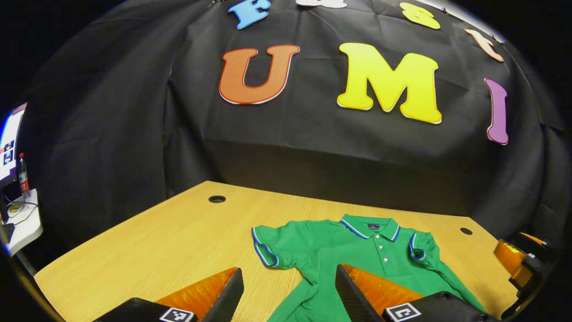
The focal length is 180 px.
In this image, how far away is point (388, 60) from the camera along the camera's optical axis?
41.0 centimetres

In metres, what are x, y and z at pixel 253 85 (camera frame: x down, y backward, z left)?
(-0.283, -0.529, 0.108)

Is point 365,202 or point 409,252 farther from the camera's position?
point 365,202

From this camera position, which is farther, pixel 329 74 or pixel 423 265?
pixel 329 74

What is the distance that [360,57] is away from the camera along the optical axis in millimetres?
430

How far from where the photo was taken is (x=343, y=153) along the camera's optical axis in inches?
20.18

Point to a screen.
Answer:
[7,147]

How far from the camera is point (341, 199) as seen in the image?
548 mm

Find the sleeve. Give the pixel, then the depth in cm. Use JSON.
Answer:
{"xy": [269, 246], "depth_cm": 28.7}

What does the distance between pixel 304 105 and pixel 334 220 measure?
0.382 metres

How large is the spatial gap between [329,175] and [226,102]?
0.443m

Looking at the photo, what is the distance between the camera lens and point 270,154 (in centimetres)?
56.6

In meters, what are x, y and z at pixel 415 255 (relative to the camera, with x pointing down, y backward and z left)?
(0.203, -0.231, -0.258)

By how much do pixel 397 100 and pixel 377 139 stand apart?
16.3 cm

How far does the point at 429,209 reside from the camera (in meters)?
0.483

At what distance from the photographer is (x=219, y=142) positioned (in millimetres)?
595

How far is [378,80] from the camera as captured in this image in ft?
1.432

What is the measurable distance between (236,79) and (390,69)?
0.505 meters

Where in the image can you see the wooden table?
[158, 253]

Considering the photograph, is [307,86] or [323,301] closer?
[323,301]
